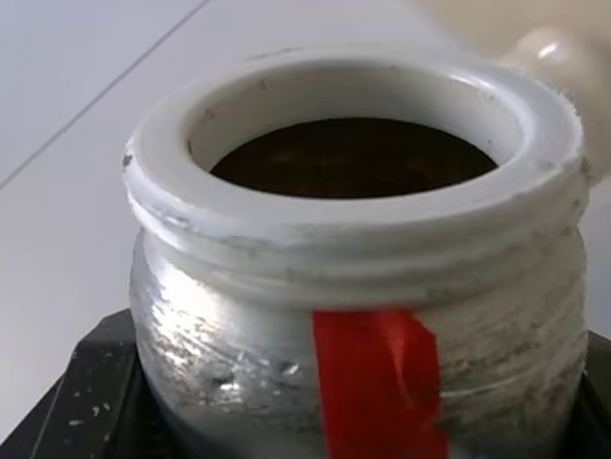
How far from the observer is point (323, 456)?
0.060m

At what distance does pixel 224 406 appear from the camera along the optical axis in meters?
0.061

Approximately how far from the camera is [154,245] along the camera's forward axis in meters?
0.063

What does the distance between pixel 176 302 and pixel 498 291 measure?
28 mm

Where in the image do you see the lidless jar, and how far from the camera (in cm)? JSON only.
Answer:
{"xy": [356, 373], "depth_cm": 5.6}

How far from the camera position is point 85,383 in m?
0.069

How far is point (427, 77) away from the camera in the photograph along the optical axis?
0.233ft

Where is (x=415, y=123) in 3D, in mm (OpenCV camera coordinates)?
(11, -11, 73)

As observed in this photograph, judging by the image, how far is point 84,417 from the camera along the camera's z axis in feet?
0.213

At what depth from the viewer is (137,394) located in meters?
0.068

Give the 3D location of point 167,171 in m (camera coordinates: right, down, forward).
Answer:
(-0.012, -0.005, 0.062)

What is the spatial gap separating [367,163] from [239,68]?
0.055ft

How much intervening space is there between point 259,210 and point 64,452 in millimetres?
29

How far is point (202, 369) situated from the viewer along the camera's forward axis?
0.061m
